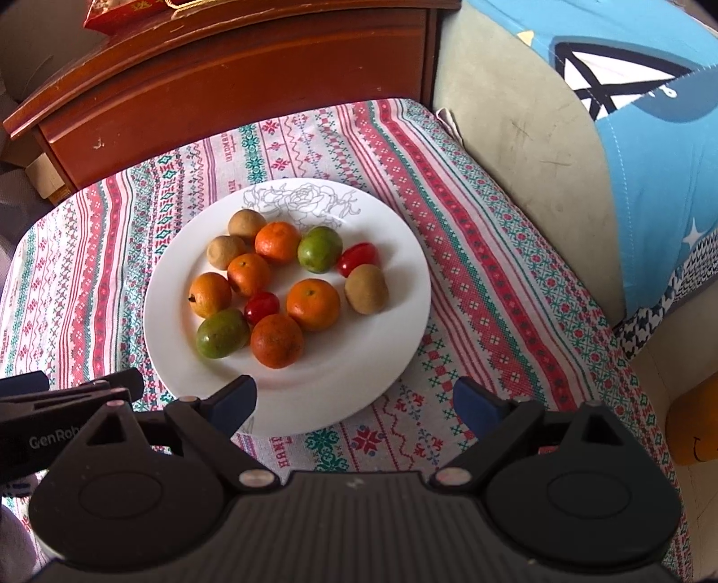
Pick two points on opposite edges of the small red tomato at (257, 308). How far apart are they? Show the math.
Actual size ≈ 2.4 cm
Opposite edges: (244, 315), (277, 298)
Size in the image = √((277 - 244)² + (315 - 298)²) = 37 px
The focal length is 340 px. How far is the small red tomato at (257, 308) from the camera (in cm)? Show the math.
Distance from the camera = focal length · actual size / size in the image = 340 · 2.4 / 37 = 22.1 cm
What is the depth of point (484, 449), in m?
0.065
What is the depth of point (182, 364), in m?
0.196
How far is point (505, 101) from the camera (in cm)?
24.2
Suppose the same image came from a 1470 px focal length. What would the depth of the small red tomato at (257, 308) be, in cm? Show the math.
Distance from the camera = focal length · actual size / size in the image = 1470 · 2.4 / 37 = 95.4 cm
